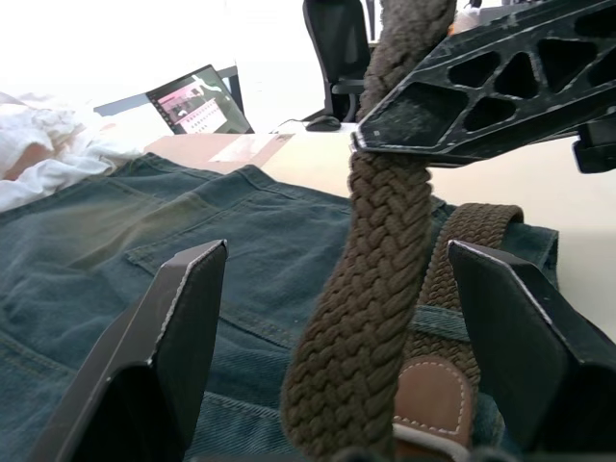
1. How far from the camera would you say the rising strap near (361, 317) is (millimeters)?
about 79 mm
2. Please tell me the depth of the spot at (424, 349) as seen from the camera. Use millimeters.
about 161 mm
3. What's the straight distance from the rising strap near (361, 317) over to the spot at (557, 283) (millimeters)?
about 198 mm
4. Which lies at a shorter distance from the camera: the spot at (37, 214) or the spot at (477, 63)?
the spot at (477, 63)
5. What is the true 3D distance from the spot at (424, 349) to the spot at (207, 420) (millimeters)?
about 96 mm
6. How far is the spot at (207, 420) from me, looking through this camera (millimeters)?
about 156 mm
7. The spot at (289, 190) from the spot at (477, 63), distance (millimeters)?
about 303 mm
